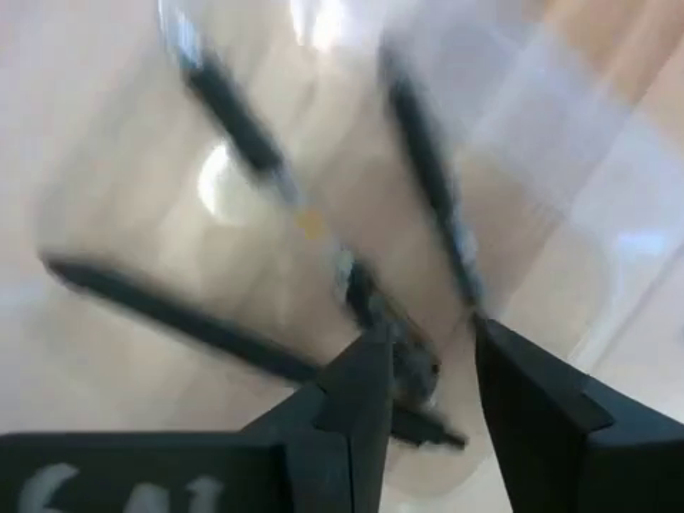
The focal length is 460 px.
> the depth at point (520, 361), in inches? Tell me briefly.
The range from the camera to point (520, 361) is 3.1 inches.
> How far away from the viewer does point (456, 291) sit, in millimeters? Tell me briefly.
From the viewpoint of this photo, point (456, 291) is 155 millimeters away.
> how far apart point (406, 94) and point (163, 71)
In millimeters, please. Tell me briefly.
A string stretched from point (406, 94) to point (163, 71) would measure 75 millimeters.
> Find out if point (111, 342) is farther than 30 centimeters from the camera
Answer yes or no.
no
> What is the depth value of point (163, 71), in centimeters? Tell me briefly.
Relative to the camera, point (163, 71) sits at a depth of 14.7 centimeters.
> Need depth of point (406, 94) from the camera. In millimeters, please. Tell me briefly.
Point (406, 94) has a depth from the camera of 147 millimeters.
